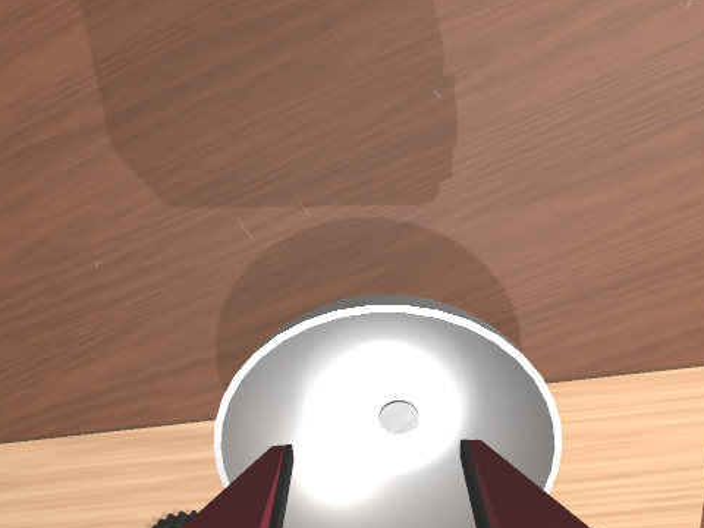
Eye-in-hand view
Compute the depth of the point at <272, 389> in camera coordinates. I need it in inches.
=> About 10.1 in.
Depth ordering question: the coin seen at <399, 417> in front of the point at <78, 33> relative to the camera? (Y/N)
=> N
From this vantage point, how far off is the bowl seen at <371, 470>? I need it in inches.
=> Maybe 11.1 in.
